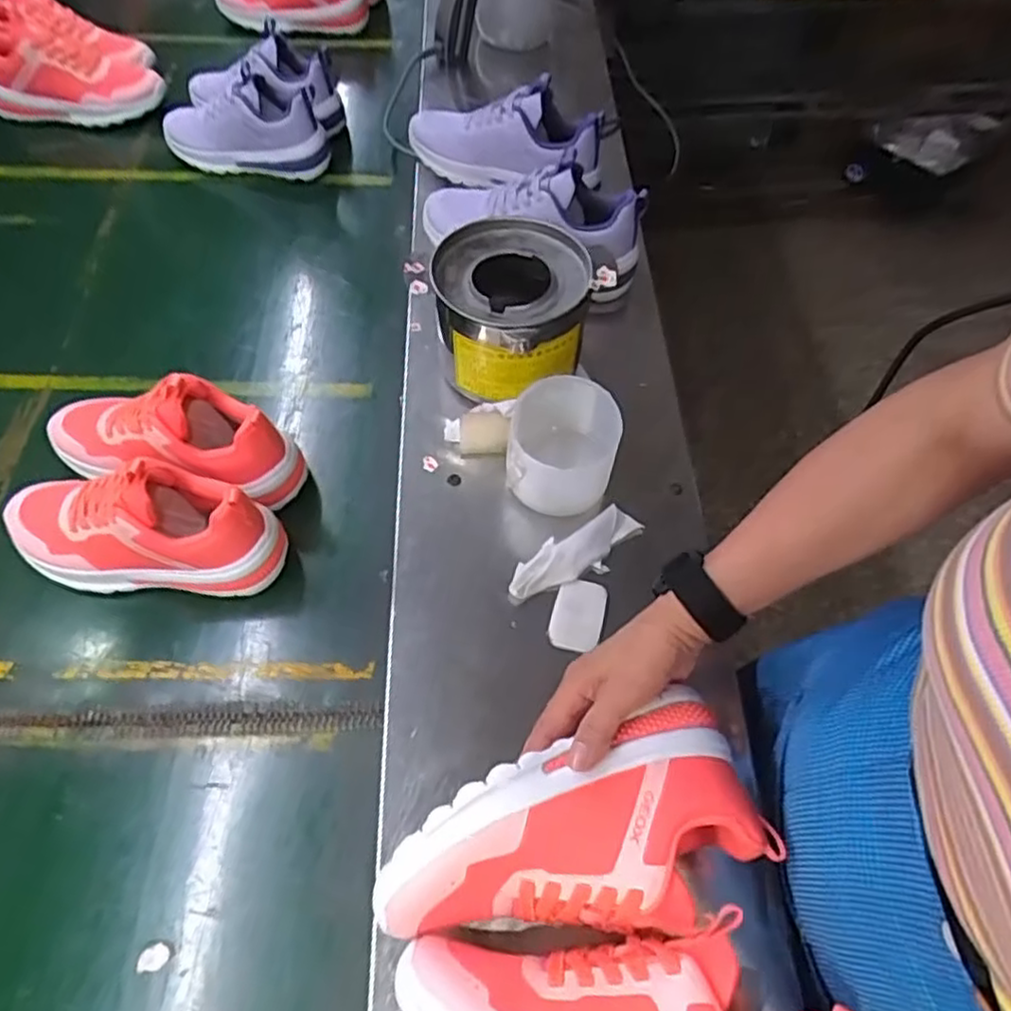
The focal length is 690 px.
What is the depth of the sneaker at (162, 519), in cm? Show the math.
Opposite edges: (3, 524), (284, 528)
Physical size across the line of sight ≈ 22.7 cm
Size in pixels = √((284 − 3)² + (528 − 524)²) = 281 px
Distance = focal length × physical size ÷ size in pixels = 690 × 22.7 ÷ 281 = 55.7 cm
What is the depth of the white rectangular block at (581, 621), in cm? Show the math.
Opposite edges: (585, 580), (569, 651)
Physical size across the line of sight ≈ 5.9 cm
Size in pixels = √((585 − 569)² + (651 − 580)²) = 73 px
Distance = focal length × physical size ÷ size in pixels = 690 × 5.9 ÷ 73 = 55.8 cm
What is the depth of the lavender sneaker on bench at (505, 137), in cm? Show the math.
Opposite edges: (407, 130), (602, 130)
Physical size across the line of sight ≈ 22.4 cm
Size in pixels = 602 − 407 = 195 px
Distance = focal length × physical size ÷ size in pixels = 690 × 22.4 ÷ 195 = 79.3 cm
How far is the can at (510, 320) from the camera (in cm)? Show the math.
Opposite edges: (510, 217), (510, 399)
Physical size across the line of sight ≈ 16.8 cm
Size in pixels = 399 − 217 = 182 px
Distance = focal length × physical size ÷ size in pixels = 690 × 16.8 ÷ 182 = 63.7 cm
